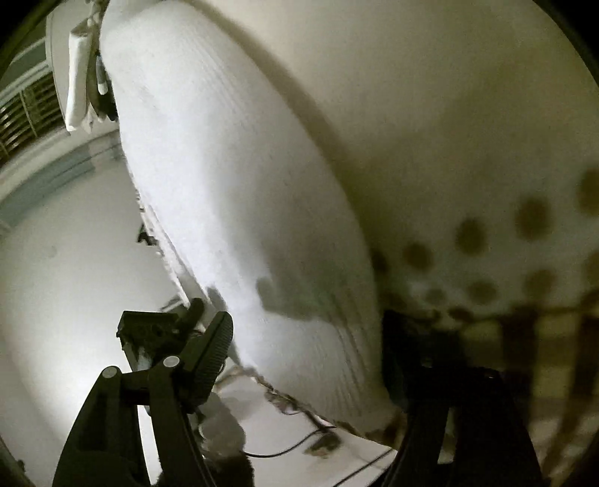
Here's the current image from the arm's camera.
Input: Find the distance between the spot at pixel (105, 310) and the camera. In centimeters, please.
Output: about 144.9 centimeters
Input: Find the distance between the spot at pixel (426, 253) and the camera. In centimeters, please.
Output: about 6.2 centimeters
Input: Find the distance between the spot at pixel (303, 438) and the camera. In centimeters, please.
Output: about 183.4 centimeters
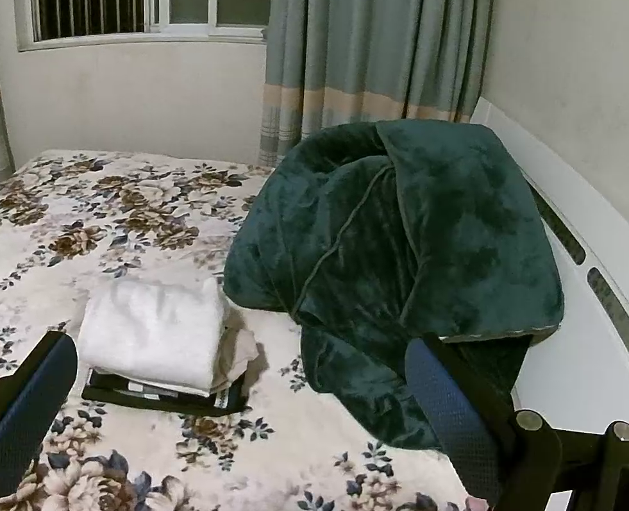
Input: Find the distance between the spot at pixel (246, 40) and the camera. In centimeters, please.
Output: about 148.6 centimeters
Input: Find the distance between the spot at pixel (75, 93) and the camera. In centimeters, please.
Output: about 159.1 centimeters
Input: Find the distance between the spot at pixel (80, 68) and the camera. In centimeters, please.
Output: about 152.1 centimeters
